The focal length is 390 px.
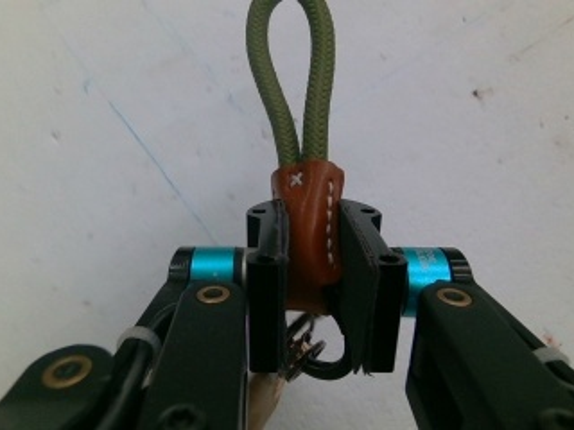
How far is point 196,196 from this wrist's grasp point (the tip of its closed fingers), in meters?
0.095

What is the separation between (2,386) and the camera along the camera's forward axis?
0.156 metres

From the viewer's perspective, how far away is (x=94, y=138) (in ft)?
0.656

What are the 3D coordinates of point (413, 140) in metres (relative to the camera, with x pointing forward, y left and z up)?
(0.214, -0.068, 0.040)

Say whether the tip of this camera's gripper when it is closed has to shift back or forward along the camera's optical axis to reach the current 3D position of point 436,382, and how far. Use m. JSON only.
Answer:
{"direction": "back", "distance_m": 0.043}

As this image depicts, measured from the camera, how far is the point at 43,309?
0.550 ft

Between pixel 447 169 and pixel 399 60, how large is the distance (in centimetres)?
7.5

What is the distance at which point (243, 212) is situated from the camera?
0.191 metres

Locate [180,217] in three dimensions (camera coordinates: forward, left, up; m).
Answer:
(0.188, 0.052, -0.001)

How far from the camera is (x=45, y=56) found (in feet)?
0.712

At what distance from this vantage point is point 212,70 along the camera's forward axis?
22.1 cm

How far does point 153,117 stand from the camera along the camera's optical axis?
20.7 cm

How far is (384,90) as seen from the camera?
8.84 inches

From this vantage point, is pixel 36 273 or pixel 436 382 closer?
pixel 436 382

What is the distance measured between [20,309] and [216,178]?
106 millimetres

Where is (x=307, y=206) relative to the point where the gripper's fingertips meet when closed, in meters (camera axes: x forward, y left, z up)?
(-0.006, 0.000, 0.010)

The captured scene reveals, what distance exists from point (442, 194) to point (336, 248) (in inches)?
4.74

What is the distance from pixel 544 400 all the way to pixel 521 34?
26.7 centimetres

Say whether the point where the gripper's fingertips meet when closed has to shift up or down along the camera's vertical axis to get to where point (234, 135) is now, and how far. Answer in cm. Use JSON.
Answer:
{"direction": "up", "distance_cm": 5.0}

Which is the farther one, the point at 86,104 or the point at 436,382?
the point at 86,104

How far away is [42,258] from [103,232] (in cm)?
2.9

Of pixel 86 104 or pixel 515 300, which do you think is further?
pixel 86 104

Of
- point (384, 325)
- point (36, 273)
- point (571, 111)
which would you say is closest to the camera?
point (384, 325)

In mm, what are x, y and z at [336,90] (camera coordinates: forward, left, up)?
(222, -28, 71)

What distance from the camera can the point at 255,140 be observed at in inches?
8.13

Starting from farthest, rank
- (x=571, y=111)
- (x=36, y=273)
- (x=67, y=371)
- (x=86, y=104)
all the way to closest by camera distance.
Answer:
(x=571, y=111)
(x=86, y=104)
(x=36, y=273)
(x=67, y=371)

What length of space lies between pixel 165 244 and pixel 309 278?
104mm
